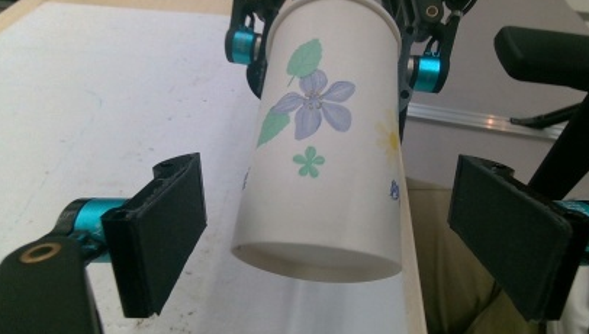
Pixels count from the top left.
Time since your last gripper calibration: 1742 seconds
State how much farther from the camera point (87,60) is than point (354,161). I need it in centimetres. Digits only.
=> 29.4
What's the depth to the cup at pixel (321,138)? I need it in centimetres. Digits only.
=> 9.4
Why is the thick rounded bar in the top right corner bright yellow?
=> The thick rounded bar in the top right corner is black, not yellow.
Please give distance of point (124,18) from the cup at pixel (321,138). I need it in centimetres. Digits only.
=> 48.6
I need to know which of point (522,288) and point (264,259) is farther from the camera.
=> point (264,259)
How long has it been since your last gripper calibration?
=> It has been 1742 seconds since my last gripper calibration.
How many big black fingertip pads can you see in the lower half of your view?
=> Two pads
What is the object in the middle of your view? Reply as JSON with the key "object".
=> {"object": "cup"}
